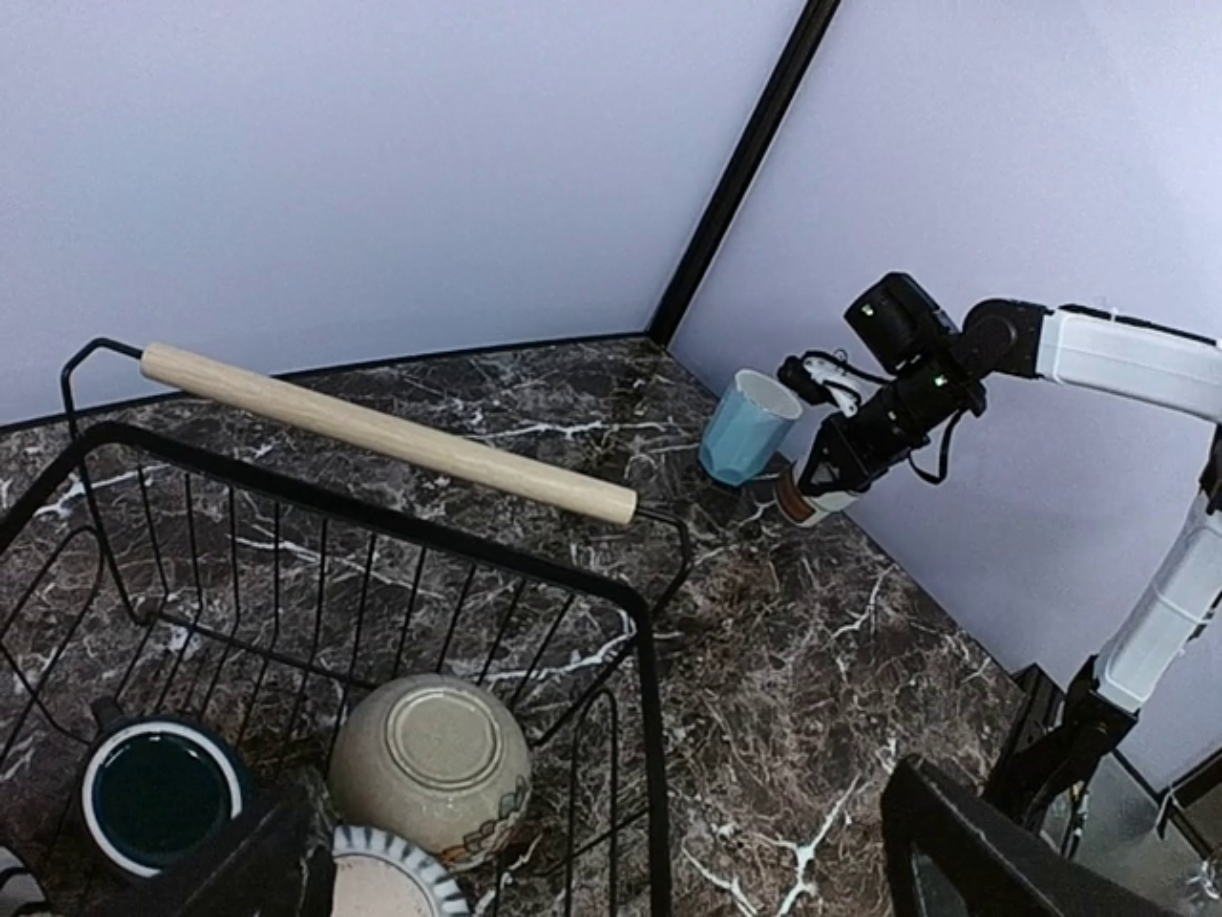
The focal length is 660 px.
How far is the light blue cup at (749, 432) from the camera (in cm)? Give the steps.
Actual size ≈ 7.5 cm
Endpoints: (716, 412), (776, 448)
Size in pixels = √((776 - 716)² + (448 - 412)²) = 70 px
Depth = focal length · actual size / size in pixels = 660 · 7.5 / 70 = 70.7 cm
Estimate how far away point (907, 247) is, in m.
0.719
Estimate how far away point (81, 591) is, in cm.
33.9
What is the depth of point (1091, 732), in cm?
43.0
